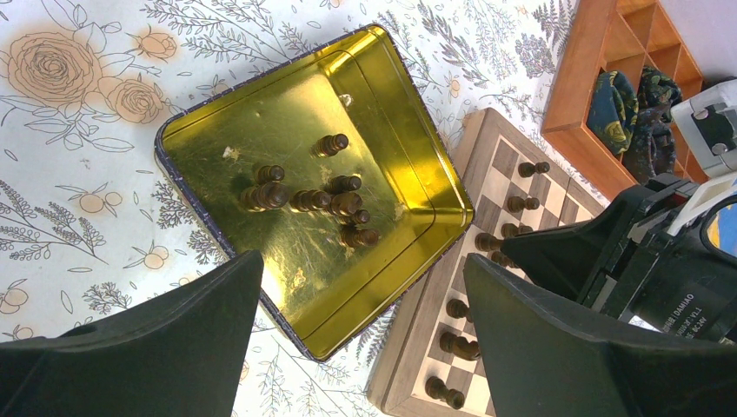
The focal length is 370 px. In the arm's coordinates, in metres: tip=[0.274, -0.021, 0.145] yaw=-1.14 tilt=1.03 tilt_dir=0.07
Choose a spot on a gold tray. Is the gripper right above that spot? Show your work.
Gold tray: at (344, 91)
Going straight down, the gripper lands at: (269, 247)
Gap right in the image ≈ 0.055 m
Gap up in the image ≈ 0.123 m
Image right, in the arm's axes = (cos(yaw), sin(yaw)) = (cos(-1.14), sin(-1.14)) = (0.418, -0.909)
Image up, in the arm's axes = (-sin(yaw), cos(yaw)) = (0.909, 0.418)
Move = gap right * image right + gap up * image up = 0.055 * (0.418, -0.909) + 0.123 * (0.909, 0.418) = (0.135, 0.001) m
New position = tip + move = (0.274, -0.021) + (0.135, 0.001) = (0.409, -0.020) m
Length of the move = sqrt(0.135^2 + 0.001^2) = 0.135 m
Lined up (within 0.02 m)? 0.135 >= 0.02, so no
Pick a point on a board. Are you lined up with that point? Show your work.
Board: at (494, 148)
Going straight down, the gripper lands at: (269, 247)
Gap right in the image ≈ 0.208 m
Gap up in the image ≈ 0.094 m
Image right, in the arm's axes = (cos(yaw), sin(yaw)) = (cos(-1.14), sin(-1.14)) = (0.418, -0.909)
Image up, in the arm's axes = (-sin(yaw), cos(yaw)) = (0.909, 0.418)
Move = gap right * image right + gap up * image up = 0.208 * (0.418, -0.909) + 0.094 * (0.909, 0.418) = (0.172, -0.150) m
New position = tip + move = (0.274, -0.021) + (0.172, -0.150) = (0.446, -0.171) m
Length of the move = sqrt(0.172^2 + (-0.150)^2) = 0.228 m
Lined up (within 0.02 m)? 0.228 >= 0.02, so no
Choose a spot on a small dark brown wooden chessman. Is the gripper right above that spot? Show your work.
Small dark brown wooden chessman: at (528, 168)
Going straight down, the gripper lands at: (269, 247)
Gap right in the image ≈ 0.246 m
Gap up in the image ≈ 0.076 m
Image right, in the arm's axes = (cos(yaw), sin(yaw)) = (cos(-1.14), sin(-1.14)) = (0.418, -0.909)
Image up, in the arm's axes = (-sin(yaw), cos(yaw)) = (0.909, 0.418)
Move = gap right * image right + gap up * image up = 0.246 * (0.418, -0.909) + 0.076 * (0.909, 0.418) = (0.172, -0.192) m
New position = tip + move = (0.274, -0.021) + (0.172, -0.192) = (0.446, -0.213) m
Length of the move = sqrt(0.172^2 + (-0.192)^2) = 0.258 m
Lined up (within 0.02 m)? 0.258 >= 0.02, so no
